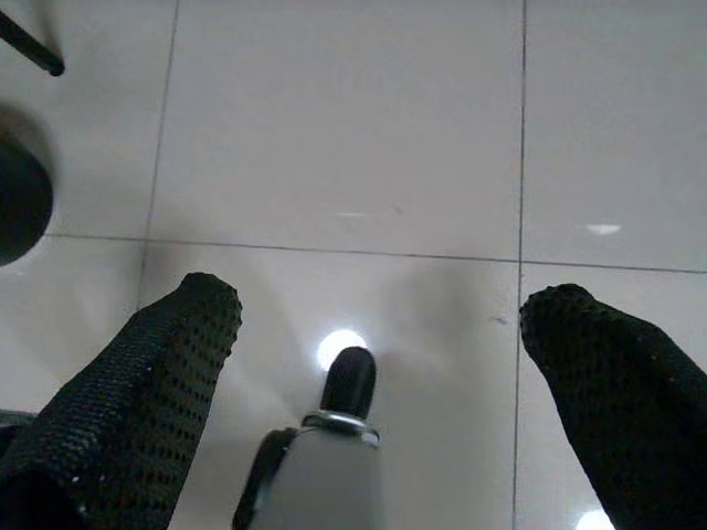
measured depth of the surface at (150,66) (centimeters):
70
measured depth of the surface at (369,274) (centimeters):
63
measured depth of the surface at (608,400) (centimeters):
7
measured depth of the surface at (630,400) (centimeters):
7
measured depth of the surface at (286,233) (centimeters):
65
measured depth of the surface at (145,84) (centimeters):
70
